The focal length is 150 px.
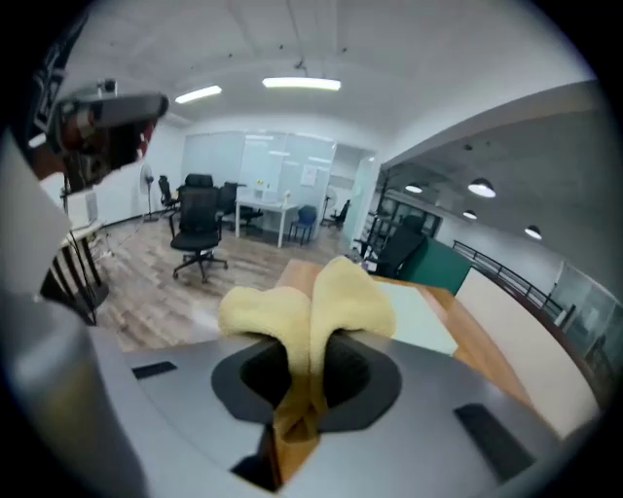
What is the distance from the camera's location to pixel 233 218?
3203 mm

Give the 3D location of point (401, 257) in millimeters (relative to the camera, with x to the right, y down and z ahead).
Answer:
(888, 87, 1339)

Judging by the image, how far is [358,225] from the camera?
133.01 inches

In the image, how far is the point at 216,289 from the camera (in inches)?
53.16

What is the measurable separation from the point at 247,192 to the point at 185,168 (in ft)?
8.24

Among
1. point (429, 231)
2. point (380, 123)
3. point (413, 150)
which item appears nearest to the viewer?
point (413, 150)

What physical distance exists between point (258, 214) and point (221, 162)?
5.824 feet

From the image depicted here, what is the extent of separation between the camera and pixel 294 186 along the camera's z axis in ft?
10.32

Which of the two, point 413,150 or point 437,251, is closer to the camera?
point 437,251

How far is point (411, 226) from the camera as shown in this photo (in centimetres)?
140.3

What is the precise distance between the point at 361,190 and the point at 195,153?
175.33 inches

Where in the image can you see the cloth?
(307, 303)

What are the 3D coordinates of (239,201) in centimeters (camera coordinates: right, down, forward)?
(-130.7, -84.3, 242.7)

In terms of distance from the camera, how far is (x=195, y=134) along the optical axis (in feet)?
8.76

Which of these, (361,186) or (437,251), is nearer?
(437,251)

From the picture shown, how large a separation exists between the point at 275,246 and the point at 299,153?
6.858 feet

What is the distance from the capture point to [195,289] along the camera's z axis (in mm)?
1248

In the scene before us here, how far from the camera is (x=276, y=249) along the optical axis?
2.57 meters
